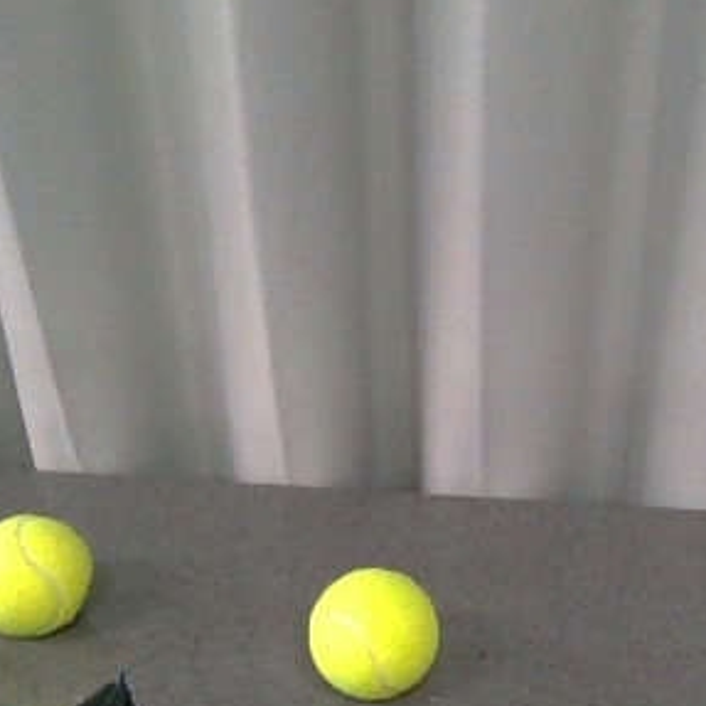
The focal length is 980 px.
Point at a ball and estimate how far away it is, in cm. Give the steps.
Position in the image: (370, 623)
Endpoints: (375, 569), (375, 699)
Span in pixels = 699 - 569 = 130 px
Actual span: about 6.7 cm
Distance from the camera = focal length * actual span / span in pixels = 980 * 6.7 / 130 = 50.5 cm
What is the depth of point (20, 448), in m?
0.768
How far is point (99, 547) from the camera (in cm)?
64.8
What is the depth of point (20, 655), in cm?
55.1
